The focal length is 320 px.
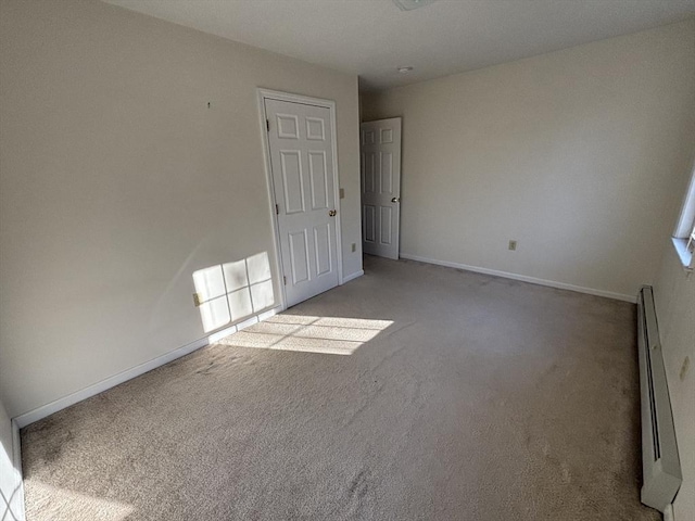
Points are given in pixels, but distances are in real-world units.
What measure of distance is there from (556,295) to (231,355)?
3.25 meters

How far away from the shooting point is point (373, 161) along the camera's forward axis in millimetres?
4520

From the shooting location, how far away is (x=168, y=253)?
2.29 metres

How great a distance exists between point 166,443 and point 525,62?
432 cm

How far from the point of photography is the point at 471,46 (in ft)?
8.89

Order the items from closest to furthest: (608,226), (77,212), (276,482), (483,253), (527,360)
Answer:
(276,482) → (77,212) → (527,360) → (608,226) → (483,253)

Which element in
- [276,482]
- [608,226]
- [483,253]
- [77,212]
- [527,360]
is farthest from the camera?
[483,253]

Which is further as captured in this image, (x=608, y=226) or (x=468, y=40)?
(x=608, y=226)

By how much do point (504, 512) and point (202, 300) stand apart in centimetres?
231

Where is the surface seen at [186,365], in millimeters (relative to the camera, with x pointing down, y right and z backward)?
(788, -1212, -2369)

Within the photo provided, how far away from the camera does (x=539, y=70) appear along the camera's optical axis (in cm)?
311

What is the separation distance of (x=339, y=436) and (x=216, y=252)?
168cm

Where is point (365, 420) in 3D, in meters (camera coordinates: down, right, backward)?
(0.92, 0.10, -1.80)

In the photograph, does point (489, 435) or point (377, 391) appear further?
point (377, 391)

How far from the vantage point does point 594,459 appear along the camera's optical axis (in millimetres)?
1519

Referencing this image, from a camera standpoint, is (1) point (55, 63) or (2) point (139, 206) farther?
(2) point (139, 206)

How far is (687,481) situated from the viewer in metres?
1.15

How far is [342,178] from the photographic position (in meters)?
3.53

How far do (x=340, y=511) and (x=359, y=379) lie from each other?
0.87 m

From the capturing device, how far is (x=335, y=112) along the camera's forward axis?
128 inches

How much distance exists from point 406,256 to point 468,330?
2.15 meters

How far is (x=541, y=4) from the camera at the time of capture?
2.03 meters

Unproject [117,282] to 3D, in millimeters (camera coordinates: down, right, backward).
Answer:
(147, -1514, -2078)
